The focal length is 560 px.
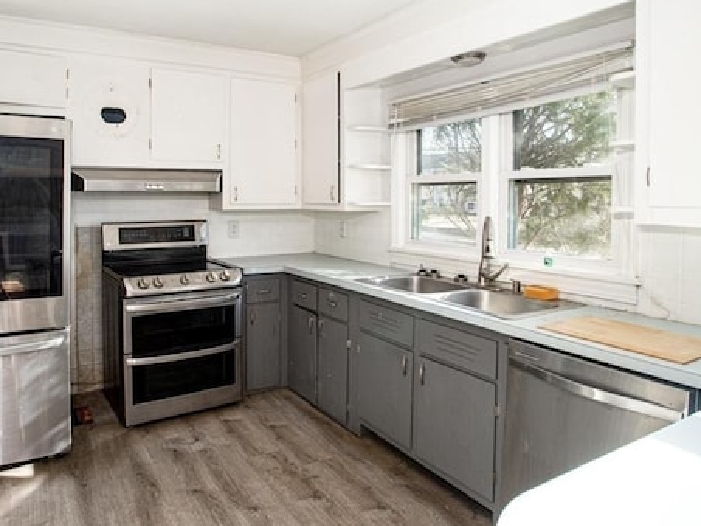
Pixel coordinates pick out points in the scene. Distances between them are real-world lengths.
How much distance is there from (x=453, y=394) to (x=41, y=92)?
2.76 metres

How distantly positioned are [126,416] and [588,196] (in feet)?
8.71

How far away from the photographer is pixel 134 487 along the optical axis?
99.8 inches

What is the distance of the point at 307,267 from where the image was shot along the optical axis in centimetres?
359

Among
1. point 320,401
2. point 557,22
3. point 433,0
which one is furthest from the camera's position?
point 320,401

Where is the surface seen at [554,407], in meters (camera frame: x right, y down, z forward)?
(0.70, 0.50, 2.04)

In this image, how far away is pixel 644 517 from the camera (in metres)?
0.91

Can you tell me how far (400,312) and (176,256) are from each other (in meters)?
1.77

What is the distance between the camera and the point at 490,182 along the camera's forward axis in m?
3.08

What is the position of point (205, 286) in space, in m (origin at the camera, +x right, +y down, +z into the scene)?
(-0.87, 0.14, 3.30)

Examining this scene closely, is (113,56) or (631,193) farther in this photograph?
(113,56)

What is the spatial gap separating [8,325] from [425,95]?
8.37 ft

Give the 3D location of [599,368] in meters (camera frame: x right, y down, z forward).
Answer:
(0.79, 0.34, 1.90)

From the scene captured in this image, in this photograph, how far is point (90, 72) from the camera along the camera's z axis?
127 inches

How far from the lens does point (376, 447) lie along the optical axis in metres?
3.04

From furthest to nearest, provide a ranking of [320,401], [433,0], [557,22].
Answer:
[320,401] → [433,0] → [557,22]

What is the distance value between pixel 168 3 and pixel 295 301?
1903 millimetres

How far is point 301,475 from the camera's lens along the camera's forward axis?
2724 mm

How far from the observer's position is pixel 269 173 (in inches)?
155

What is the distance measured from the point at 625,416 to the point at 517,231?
4.47 feet

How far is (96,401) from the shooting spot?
3.52 m

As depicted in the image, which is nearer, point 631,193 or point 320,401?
point 631,193
